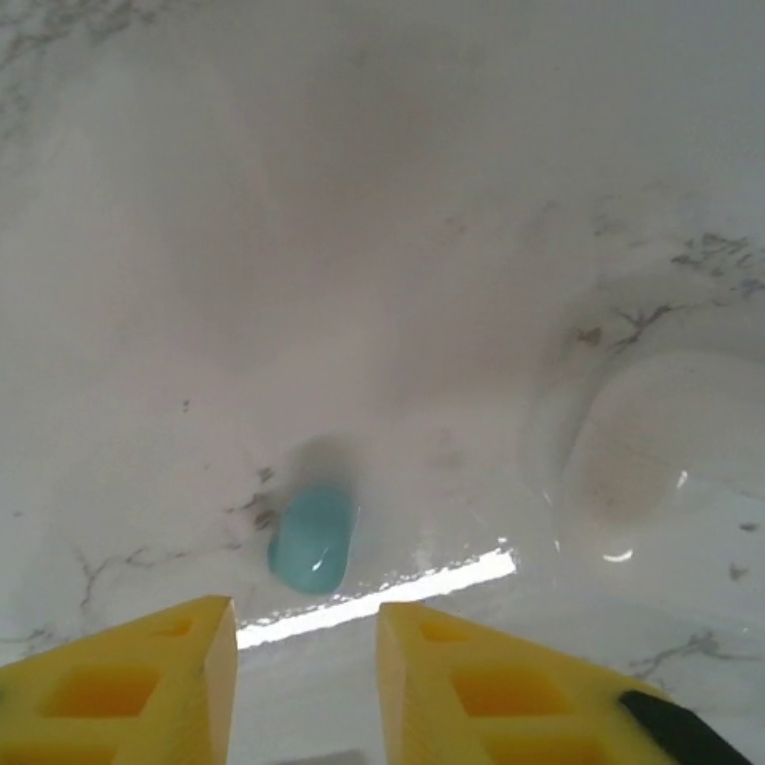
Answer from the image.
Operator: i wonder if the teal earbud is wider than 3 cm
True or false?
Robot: false
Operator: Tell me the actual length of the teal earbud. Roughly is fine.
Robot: 2 cm
